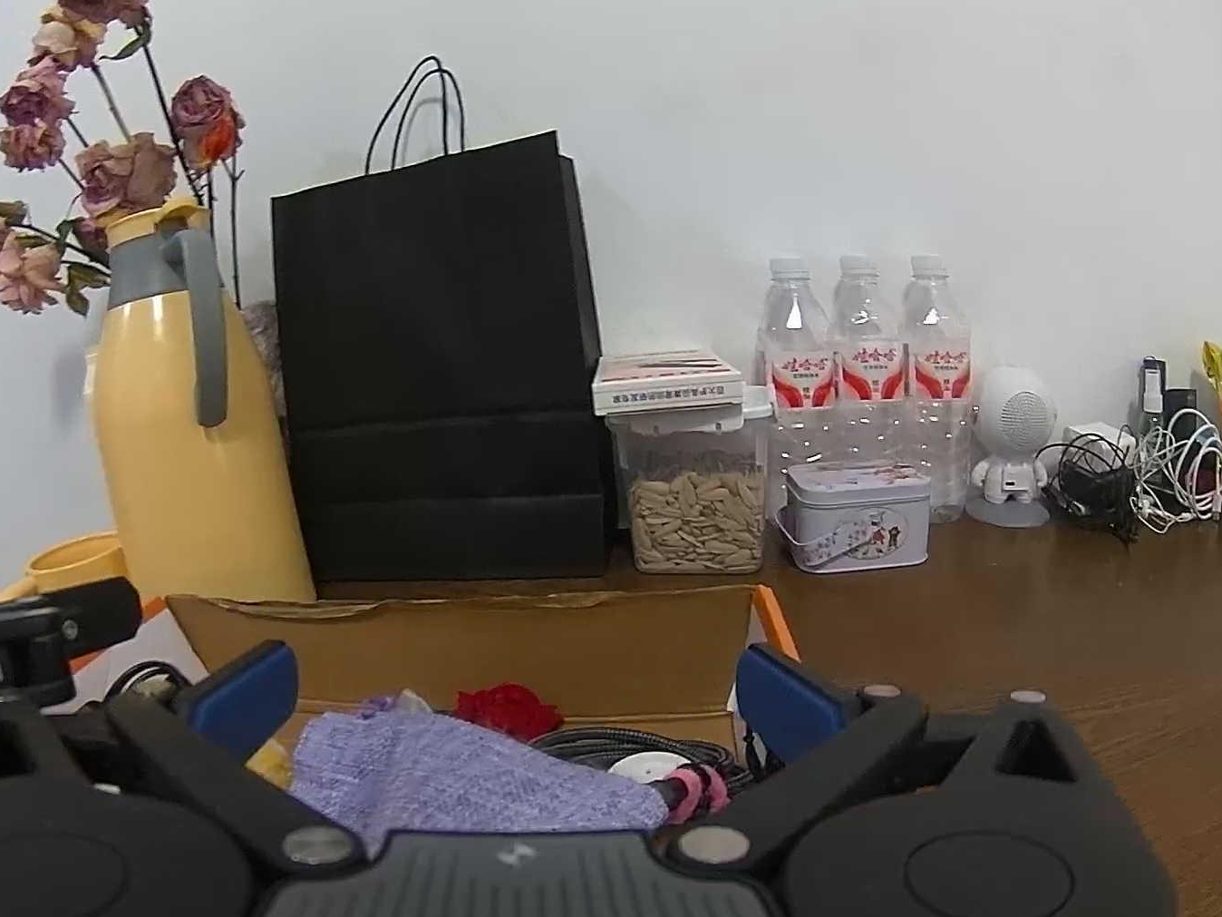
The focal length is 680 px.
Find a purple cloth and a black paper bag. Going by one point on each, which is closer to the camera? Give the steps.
Purple cloth: at (383, 772), depth ~ 19.6 cm
Black paper bag: at (434, 289), depth ~ 48.3 cm
Compare the depths: 19.6 < 48.3
Answer: purple cloth
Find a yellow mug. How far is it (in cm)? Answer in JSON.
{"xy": [92, 563], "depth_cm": 42.5}
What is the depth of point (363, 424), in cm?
52.3
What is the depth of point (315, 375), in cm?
52.3
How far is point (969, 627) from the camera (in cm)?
33.7
